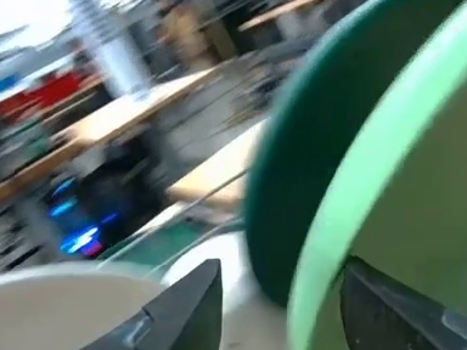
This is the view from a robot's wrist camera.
Input: is the dark green plate at pixel column 360, row 55 left of the jaws
Reply YES or NO.
Output: NO
Input: Say whether I should move up or down, in my camera's view, to point at the dark green plate at pixel column 360, row 55.
Output: Up, in its own frame.
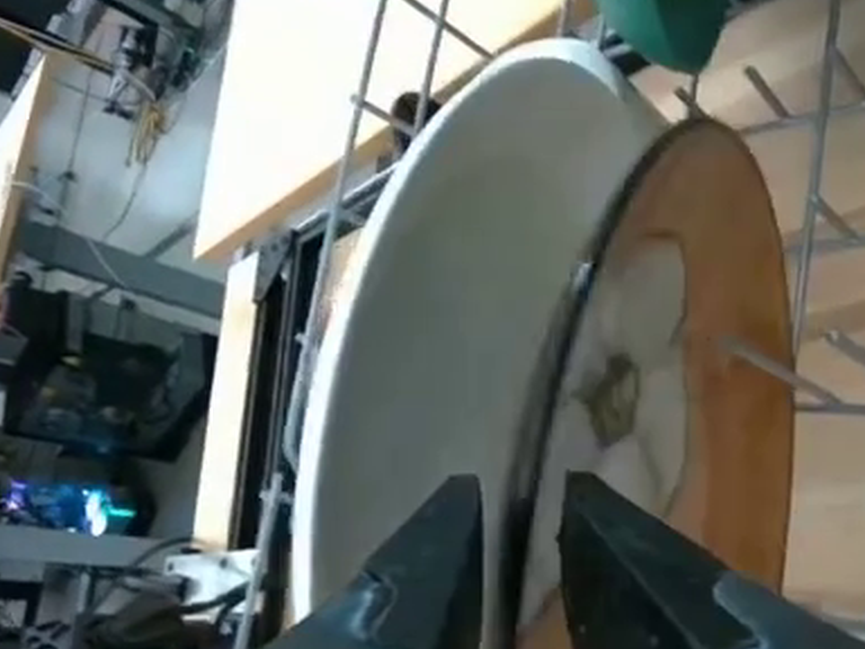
Input: Say whether I should move up or down, in my camera's view, to point at the white plate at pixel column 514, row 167.
Output: Up, in its own frame.
